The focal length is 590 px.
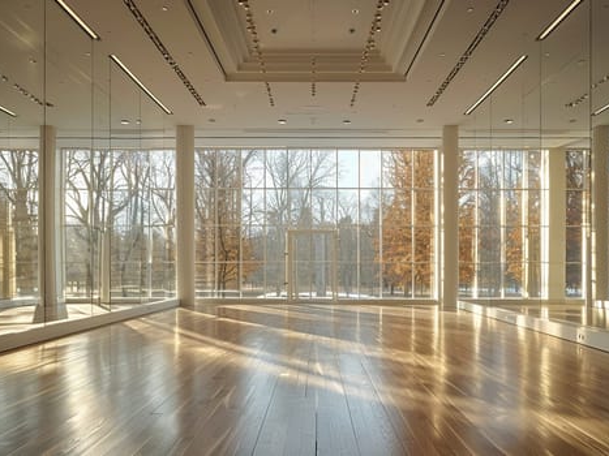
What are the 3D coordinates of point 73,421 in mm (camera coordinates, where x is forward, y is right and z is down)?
(4282, -1656, 1390)

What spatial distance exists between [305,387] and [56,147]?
7.07 meters

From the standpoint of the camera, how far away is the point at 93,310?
11.3 meters

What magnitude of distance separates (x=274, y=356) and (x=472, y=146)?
1084cm

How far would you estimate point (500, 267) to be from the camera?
45.3ft

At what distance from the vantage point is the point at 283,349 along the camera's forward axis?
8.14m

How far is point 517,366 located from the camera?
678cm

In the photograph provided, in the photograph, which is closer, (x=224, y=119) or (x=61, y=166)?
(x=61, y=166)

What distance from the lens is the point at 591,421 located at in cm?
431

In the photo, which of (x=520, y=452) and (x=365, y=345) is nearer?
(x=520, y=452)

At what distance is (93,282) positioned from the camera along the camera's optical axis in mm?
11522

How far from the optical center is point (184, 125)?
17455 millimetres

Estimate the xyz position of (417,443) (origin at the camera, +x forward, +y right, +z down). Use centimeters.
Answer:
(370, 71, 136)

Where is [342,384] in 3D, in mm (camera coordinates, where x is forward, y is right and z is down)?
(5618, 361, 1497)

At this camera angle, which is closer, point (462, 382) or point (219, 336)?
point (462, 382)

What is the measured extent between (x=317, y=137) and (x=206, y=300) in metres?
6.42

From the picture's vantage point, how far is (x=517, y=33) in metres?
10.0

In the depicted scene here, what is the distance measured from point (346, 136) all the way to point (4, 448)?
15646 millimetres

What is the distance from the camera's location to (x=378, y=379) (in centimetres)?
587

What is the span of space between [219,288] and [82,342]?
1083cm

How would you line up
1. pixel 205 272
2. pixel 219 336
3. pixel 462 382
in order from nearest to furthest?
pixel 462 382 < pixel 219 336 < pixel 205 272

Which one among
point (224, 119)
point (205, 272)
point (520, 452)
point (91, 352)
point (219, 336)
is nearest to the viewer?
point (520, 452)

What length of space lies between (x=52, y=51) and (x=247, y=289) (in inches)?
442
